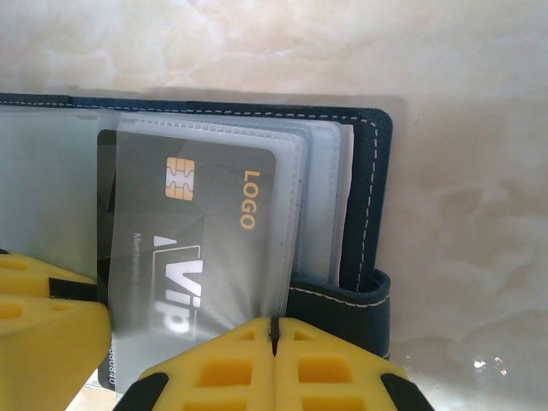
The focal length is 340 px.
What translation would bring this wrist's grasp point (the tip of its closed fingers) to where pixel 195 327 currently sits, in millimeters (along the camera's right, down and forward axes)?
(-23, -1, 4)

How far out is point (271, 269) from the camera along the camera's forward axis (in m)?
0.087

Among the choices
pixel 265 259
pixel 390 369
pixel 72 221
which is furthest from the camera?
pixel 72 221

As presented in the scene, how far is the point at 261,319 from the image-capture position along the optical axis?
0.088 m

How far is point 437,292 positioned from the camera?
89 mm

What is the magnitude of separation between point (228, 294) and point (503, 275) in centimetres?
7.1

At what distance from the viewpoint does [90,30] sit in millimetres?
110

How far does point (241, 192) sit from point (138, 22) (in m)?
0.067

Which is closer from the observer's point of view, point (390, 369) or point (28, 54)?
point (390, 369)

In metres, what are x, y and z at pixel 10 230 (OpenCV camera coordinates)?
(-0.094, 0.008, 0.119)

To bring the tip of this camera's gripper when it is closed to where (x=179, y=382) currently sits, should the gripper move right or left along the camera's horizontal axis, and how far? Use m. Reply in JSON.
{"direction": "left", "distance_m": 0.018}

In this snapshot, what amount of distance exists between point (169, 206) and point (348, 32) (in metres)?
0.067

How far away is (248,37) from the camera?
0.095 metres

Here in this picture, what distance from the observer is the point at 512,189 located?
81 millimetres

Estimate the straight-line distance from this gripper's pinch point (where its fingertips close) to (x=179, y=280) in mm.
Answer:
32

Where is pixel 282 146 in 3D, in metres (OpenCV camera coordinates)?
(0.002, -0.015, 0.081)

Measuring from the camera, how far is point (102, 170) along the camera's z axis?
10.0cm

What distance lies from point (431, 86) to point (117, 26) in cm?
9.7

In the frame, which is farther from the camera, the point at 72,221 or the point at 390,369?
the point at 72,221

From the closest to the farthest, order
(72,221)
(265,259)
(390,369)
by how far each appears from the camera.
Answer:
(390,369)
(265,259)
(72,221)

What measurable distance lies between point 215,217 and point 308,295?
0.032 meters

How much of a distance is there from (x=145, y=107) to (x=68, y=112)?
2.3cm

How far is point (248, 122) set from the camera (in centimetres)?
9.0

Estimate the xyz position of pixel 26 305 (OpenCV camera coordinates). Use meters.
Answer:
(-0.063, 0.025, 0.085)

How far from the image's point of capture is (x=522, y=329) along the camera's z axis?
8.4cm

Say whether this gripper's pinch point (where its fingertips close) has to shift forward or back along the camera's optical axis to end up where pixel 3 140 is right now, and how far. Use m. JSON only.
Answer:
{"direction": "forward", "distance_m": 0.019}

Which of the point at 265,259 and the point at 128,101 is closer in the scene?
the point at 265,259
